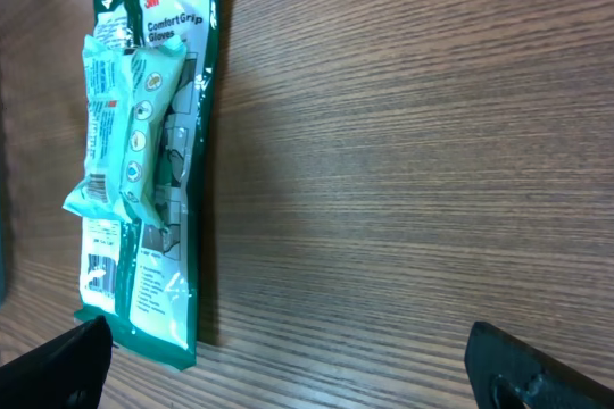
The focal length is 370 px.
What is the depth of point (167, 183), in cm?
24.6
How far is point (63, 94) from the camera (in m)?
0.34
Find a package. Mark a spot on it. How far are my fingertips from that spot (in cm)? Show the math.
Where the fingertips would meet: pixel (287, 338), depth ≈ 9.5 cm
Package: pixel (131, 75), depth ≈ 23.1 cm
Forward = object depth − fingertip depth = 23.1 − 9.5 = 13.6 cm
Right of the fingertips ≈ -9.9 cm
Down from the fingertips ≈ -11.6 cm
Total distance = √(forward² + right² + down²) = √(13.6² + (-9.9)² + (-11.6)²) = 20.4 cm
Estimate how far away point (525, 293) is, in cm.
15.3
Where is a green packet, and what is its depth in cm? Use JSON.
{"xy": [139, 261], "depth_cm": 27.2}
